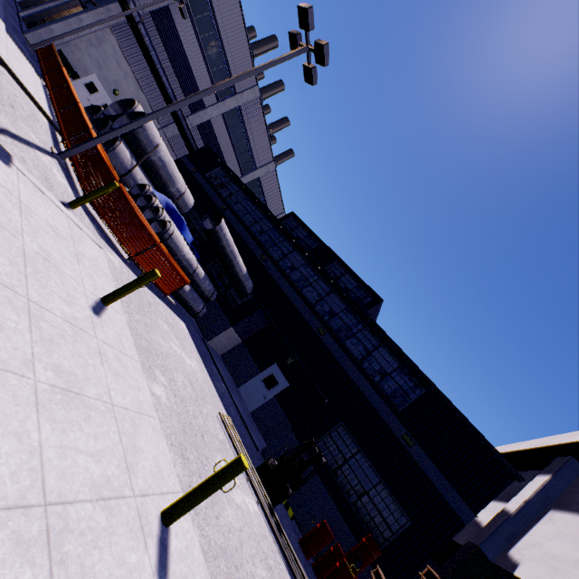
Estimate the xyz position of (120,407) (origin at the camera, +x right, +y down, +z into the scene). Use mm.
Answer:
(-2479, 1735, 4254)

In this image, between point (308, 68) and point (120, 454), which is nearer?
point (120, 454)

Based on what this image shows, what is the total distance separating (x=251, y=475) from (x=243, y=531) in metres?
2.48

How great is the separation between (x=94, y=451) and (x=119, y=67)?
2828 cm

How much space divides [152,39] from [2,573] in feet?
97.8

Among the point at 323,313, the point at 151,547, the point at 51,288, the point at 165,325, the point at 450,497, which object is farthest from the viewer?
the point at 323,313

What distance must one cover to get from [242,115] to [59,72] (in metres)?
16.6

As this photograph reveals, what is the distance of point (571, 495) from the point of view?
32.8 feet

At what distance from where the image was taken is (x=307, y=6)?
1015 cm

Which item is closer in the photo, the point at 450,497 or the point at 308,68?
the point at 450,497

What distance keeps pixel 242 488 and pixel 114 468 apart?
536 centimetres

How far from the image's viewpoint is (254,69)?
10.7 m

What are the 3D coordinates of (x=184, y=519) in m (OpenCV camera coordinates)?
(-1.49, 3.27, 4.11)

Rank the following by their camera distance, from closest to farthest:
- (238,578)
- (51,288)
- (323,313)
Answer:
(51,288)
(238,578)
(323,313)

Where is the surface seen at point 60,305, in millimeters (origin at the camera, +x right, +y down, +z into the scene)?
(-3422, 236, 4320)

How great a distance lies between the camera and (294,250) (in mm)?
18219

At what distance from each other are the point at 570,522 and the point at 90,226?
16.9 meters

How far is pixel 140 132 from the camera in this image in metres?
14.6

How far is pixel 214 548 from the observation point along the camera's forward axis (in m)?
4.71

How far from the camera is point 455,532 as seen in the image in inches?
395

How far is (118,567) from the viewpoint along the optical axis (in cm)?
270

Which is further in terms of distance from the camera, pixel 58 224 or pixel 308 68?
pixel 308 68

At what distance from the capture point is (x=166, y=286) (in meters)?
11.9
